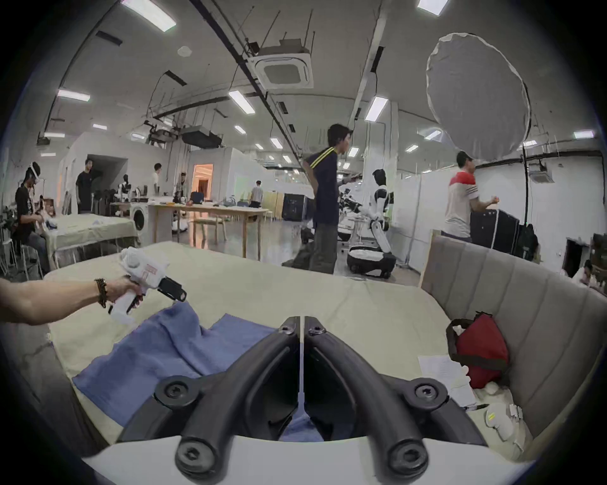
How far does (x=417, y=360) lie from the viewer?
38.7cm

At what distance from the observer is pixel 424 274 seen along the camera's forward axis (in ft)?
3.111

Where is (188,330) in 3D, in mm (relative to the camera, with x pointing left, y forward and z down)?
(325, 402, 249)

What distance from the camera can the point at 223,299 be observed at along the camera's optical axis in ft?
2.095

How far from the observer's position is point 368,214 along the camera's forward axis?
2.277m

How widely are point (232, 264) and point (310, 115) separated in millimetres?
7348

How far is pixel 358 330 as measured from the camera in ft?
1.801

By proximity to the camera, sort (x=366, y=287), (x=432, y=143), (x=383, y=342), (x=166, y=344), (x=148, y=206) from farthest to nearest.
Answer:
1. (x=432, y=143)
2. (x=148, y=206)
3. (x=366, y=287)
4. (x=383, y=342)
5. (x=166, y=344)

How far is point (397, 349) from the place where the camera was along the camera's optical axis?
1.470 feet

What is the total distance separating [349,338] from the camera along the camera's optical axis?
508 mm

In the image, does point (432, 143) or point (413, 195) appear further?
point (432, 143)

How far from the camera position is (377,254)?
239.2cm

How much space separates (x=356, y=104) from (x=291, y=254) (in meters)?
4.742

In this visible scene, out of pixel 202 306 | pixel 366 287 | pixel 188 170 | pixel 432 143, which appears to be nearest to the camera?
pixel 202 306

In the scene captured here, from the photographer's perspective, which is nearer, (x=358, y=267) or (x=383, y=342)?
(x=383, y=342)

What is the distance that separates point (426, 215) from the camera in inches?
101.26

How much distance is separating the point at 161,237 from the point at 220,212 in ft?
4.741

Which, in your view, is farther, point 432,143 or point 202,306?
point 432,143

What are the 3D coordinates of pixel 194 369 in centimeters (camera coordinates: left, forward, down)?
(25.0, 29.2, 29.1)

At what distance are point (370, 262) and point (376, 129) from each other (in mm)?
5341

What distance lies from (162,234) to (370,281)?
3.045 meters

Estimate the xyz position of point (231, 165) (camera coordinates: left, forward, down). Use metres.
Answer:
(2.918, 6.445, -3.107)

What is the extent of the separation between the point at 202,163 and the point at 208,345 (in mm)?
8099
